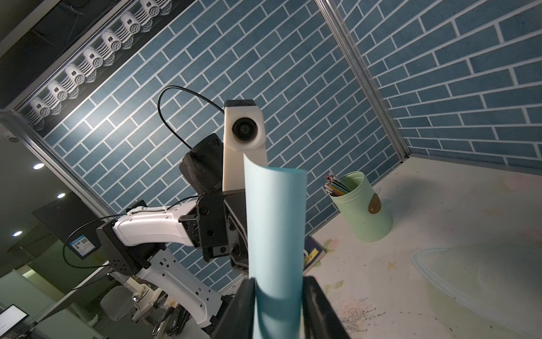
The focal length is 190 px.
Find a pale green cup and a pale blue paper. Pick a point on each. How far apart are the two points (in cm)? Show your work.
Pale green cup: at (369, 223), depth ~ 49.7 cm
Pale blue paper: at (275, 317), depth ~ 8.3 cm
Difference across the image ~ 25.7 cm
Depth difference = 49.7 - 8.3 = 41.4 cm
Total distance = sqrt(difference across the image**2 + depth difference**2) = sqrt(25.7**2 + 41.4**2) = 48.7 cm
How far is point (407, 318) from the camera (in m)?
0.344
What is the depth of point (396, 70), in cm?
57.2
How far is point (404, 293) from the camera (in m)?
0.377
